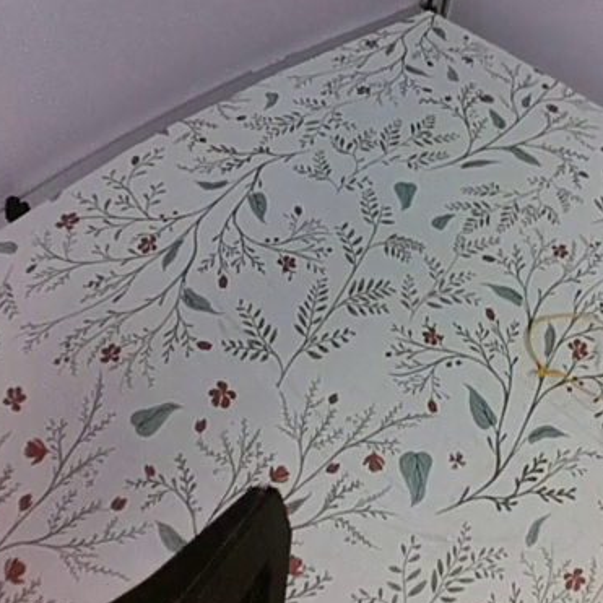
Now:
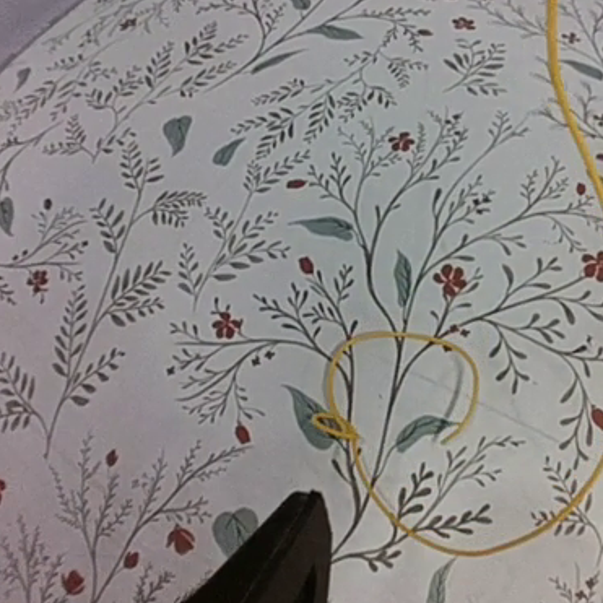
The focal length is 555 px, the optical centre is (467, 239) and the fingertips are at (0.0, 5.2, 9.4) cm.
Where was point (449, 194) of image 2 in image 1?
[585, 294]
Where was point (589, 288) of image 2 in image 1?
out of view
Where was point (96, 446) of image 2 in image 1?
[322, 388]
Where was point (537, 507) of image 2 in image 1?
out of view
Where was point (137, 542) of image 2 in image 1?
[340, 457]
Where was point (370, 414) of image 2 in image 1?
[516, 416]
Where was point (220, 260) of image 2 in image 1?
[432, 293]
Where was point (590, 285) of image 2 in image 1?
out of view
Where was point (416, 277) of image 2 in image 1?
[558, 341]
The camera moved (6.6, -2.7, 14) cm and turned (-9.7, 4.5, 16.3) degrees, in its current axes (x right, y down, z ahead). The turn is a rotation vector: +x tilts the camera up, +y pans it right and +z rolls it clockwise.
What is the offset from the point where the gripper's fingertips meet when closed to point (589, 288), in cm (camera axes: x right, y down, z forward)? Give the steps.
In image 1: out of view, so can't triangulate
Depth by eye ≈ 26.7 cm
Right of the camera = (x − centre x) × depth / focal length = (589 − 467) × 26.7 / 555 = 5.9 cm
Down from the camera = (y − centre y) × depth / focal length = (288 − 239) × 26.7 / 555 = 2.4 cm
From the fingertips = (right, down, depth) − fingertips = (5.9, 2.4, 26.7) − (0.0, 5.2, 9.4) = (5.9, -2.8, 17.3) cm
Between the fingers? no
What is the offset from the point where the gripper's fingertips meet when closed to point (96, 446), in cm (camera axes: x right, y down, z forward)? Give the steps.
In image 1: (322, 388)
Lens distortion: too large to triangulate
Depth by eye ≈ 19.0 cm
Right of the camera ≈ -15.9 cm
Down from the camera ≈ 8.9 cm
From the fingertips = (right, down, depth) − fingertips = (-15.9, 8.9, 19.0) − (0.0, 5.2, 9.4) = (-15.9, 3.7, 9.6) cm
Between the fingers? no
